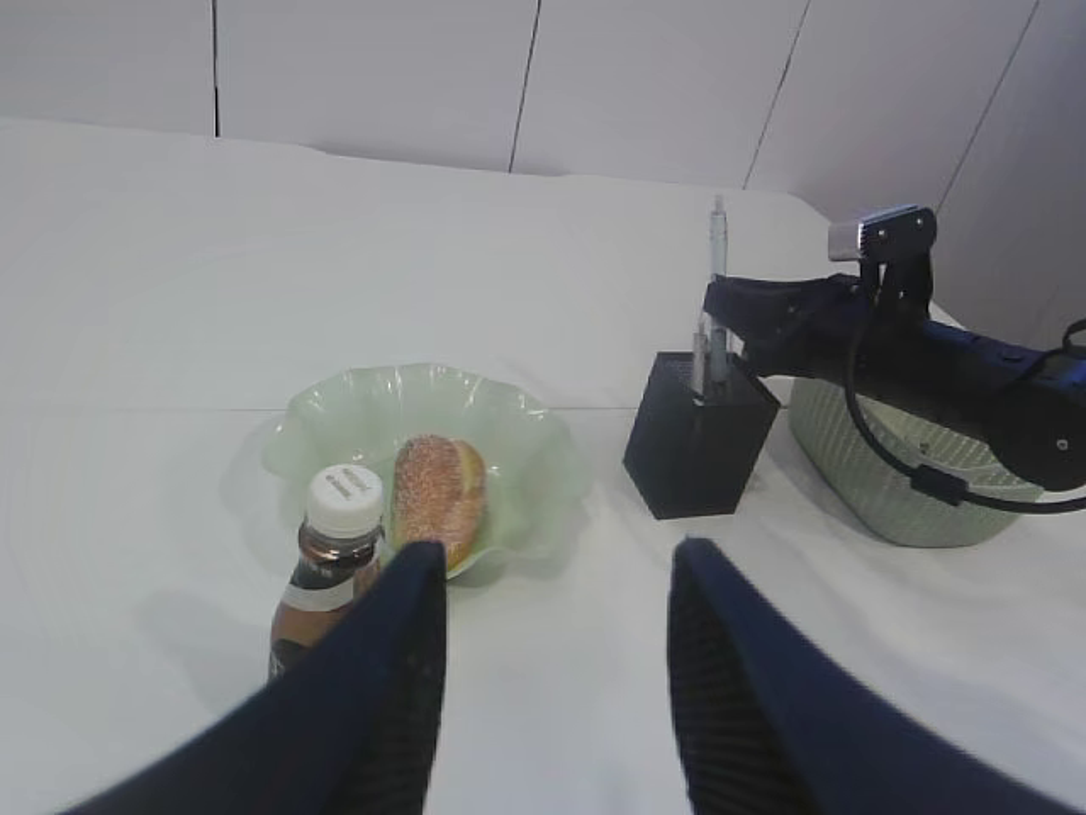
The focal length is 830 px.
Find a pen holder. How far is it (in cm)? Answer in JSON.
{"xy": [691, 449], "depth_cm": 60.6}
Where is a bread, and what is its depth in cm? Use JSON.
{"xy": [438, 491], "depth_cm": 53.0}
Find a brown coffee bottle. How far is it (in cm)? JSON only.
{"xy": [341, 533], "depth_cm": 35.8}
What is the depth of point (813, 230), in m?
1.276
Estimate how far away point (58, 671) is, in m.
0.445
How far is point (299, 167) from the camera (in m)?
1.090
